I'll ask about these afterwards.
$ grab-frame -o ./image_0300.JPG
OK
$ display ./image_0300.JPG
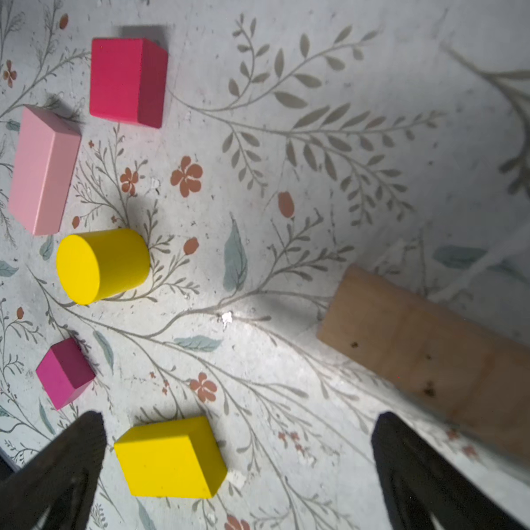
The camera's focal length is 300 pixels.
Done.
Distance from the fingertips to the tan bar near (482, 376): 3 inches.
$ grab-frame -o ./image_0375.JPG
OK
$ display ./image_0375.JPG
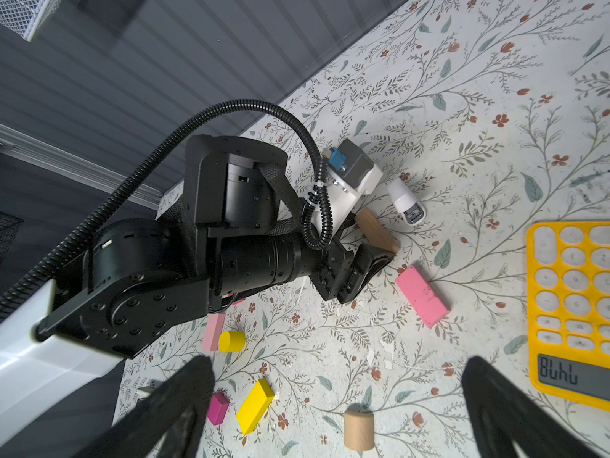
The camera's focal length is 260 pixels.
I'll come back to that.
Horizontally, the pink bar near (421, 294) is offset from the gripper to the right.
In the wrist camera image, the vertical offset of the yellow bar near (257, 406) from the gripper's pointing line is 11 inches down.
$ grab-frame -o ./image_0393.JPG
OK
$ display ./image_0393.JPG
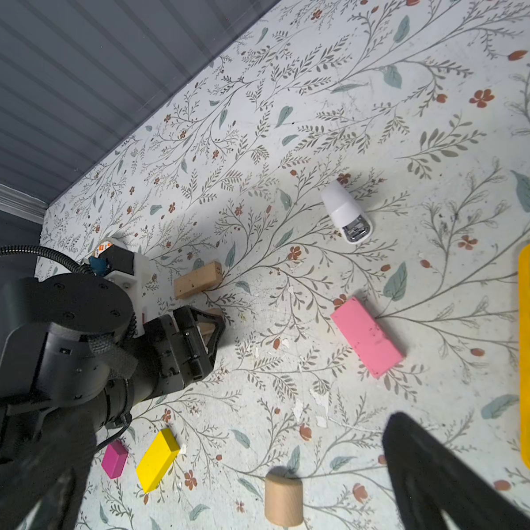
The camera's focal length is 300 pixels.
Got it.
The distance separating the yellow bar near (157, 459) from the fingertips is 13 inches.
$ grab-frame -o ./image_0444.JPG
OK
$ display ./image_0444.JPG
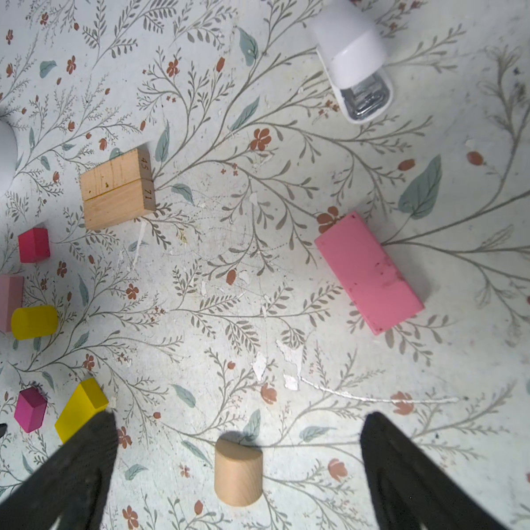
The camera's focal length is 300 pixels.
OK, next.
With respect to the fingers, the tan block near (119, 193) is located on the left.
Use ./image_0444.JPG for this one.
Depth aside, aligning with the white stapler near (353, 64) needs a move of 2 inches to the right and 4 inches up.
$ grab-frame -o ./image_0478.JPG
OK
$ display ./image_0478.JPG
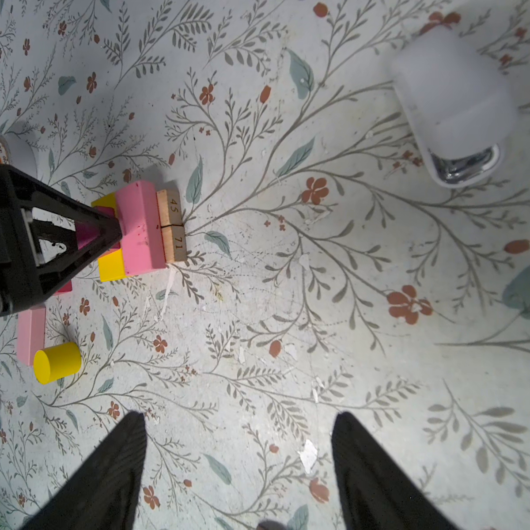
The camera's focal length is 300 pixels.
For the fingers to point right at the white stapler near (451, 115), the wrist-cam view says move up.
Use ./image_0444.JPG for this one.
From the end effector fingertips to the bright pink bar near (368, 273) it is 4 inches.
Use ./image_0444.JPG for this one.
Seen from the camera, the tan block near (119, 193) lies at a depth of 10 inches.
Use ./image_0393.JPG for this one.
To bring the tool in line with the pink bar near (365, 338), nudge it right.
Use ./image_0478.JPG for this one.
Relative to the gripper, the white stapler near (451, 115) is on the right.
